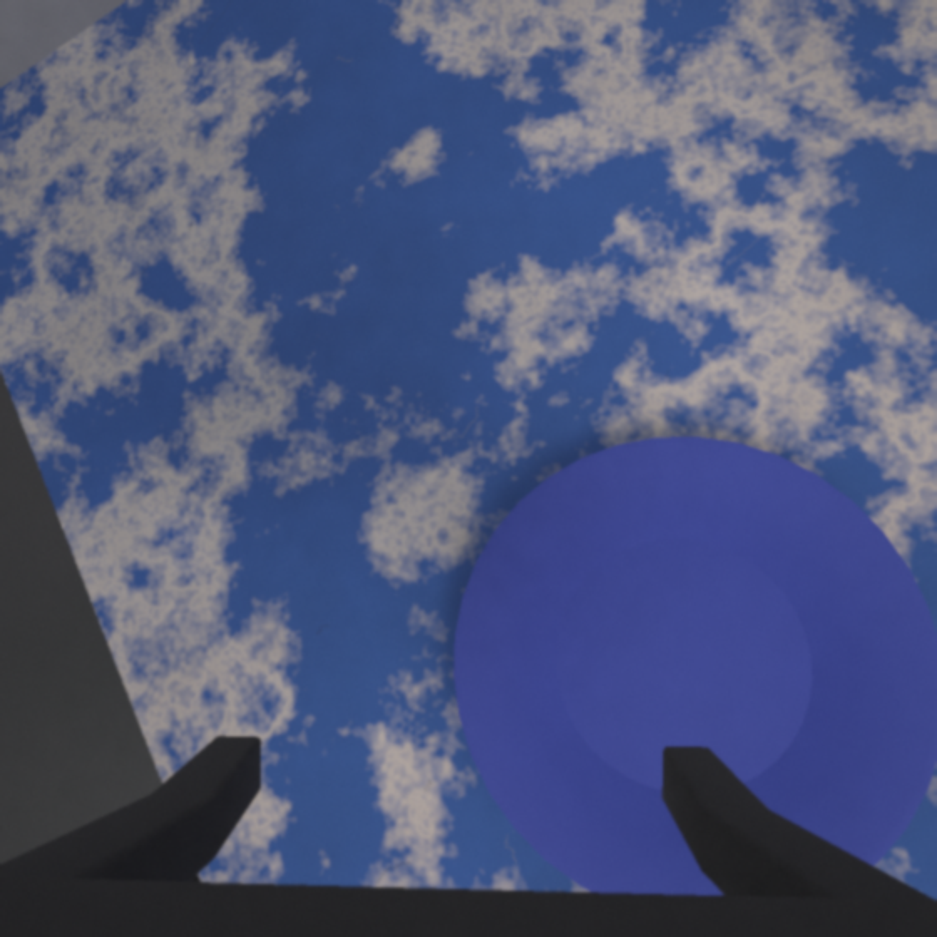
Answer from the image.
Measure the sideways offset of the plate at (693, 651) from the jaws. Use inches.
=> Something like 3.1 in right.
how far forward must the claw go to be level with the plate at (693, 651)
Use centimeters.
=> Around 11.6 cm forward.
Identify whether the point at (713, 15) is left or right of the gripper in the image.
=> Right, no doubt.
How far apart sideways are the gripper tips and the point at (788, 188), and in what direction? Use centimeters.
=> 12.3 cm right, roughly.
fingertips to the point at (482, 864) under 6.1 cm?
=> no
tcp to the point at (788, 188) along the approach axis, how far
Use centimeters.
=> 14.9 cm forward.
